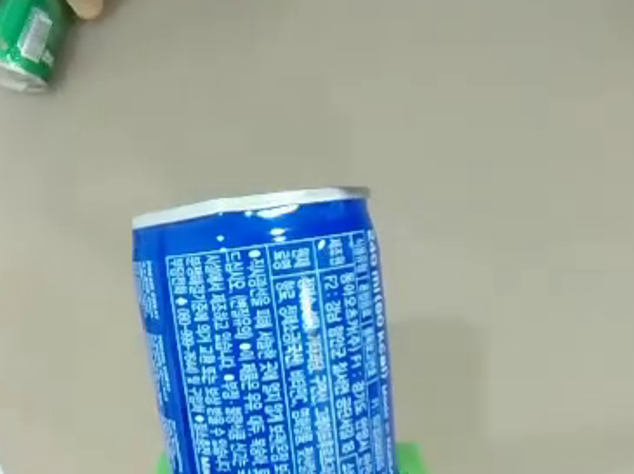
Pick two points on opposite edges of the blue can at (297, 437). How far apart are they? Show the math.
Physical size ≈ 4.3 cm
Edges: (167, 453), (393, 426)
Size in the image = sqrt((393 - 167)^2 + (453 - 426)^2) = 228 px
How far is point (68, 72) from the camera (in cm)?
38.4
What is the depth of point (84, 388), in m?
0.354
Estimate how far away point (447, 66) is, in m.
0.285
